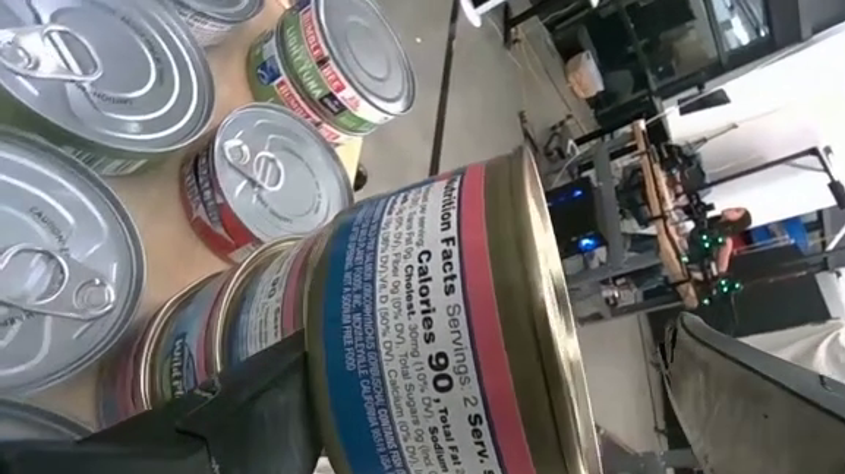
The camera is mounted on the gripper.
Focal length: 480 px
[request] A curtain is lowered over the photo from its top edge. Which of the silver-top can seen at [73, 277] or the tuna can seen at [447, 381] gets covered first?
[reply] the silver-top can
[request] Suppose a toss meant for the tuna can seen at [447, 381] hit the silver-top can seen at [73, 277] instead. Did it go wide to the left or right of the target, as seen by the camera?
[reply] left
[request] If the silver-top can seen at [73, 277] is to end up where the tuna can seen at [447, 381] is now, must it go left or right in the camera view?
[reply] right
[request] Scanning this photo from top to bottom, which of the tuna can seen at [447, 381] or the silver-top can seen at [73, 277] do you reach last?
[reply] the tuna can
